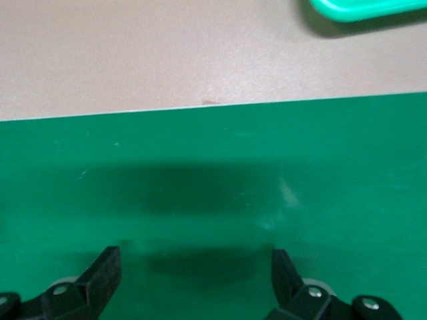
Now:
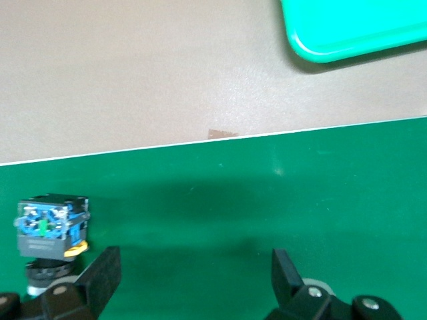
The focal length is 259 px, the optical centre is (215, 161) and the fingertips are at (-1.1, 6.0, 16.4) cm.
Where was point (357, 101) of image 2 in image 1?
[380, 73]
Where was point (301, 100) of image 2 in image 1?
[315, 69]
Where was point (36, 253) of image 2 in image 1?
out of view
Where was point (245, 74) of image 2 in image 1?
[249, 34]
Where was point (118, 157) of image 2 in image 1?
[90, 125]
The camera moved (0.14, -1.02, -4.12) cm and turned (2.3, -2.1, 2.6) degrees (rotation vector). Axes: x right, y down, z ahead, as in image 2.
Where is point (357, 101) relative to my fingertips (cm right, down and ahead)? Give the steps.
Same point in image 1: (380, 73)
Lens distortion: small
Without the rotation = (380, 73) rotated by (-2.3, 2.1, -2.6) degrees = (387, 75)
Parallax in x = 387 - 357 = 30 px
Pixels from centre = 387 - 215 = 172 px
Depth = (focal length × move right - pixels from centre × move ahead) / parallax = (259 × 0.14 - 172 × (-4.12)) / 30 = (36.26 - (-708.64)) / 30 = 744.9 / 30 = 24.8 cm
Right of the camera = (x - centre x) × depth / focal length = (357 - 215) × 24.8 / 259 = 13.6 cm
Down from the camera = (y - centre y) × depth / focal length = (101 - 161) × 24.8 / 259 = -5.7 cm
Offset = (right, down, depth) - fingertips = (13.6, -5.7, 24.8) - (-1.1, 6.0, 16.4) = (14.7, -11.7, 8.4) cm
Would closing now pinch that exact spot? no
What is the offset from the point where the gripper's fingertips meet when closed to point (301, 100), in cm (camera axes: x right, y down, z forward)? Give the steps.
Same point in image 1: (315, 69)
Lens distortion: small
Without the rotation = (315, 69) rotated by (-2.3, 2.1, -2.6) degrees = (321, 75)
Parallax in y = 75 - 100 = -25 px
Pixels from centre = 75 - 161 = -86 px
Depth = (focal length × move down - pixels from centre × move ahead) / parallax = (259 × (-1.02) - (-86) × (-4.12)) / (-25) = (-264.18 - 354.32) / (-25) = -618.5 / (-25) = 24.7 cm
Right of the camera = (x - centre x) × depth / focal length = (301 - 215) × 24.7 / 259 = 8.2 cm
Down from the camera = (y - centre y) × depth / focal length = (100 - 161) × 24.7 / 259 = -5.8 cm
Offset = (right, down, depth) - fingertips = (8.2, -5.8, 24.7) - (-1.1, 6.0, 16.4) = (9.3, -11.8, 8.3) cm
Would closing now pinch that exact spot? no
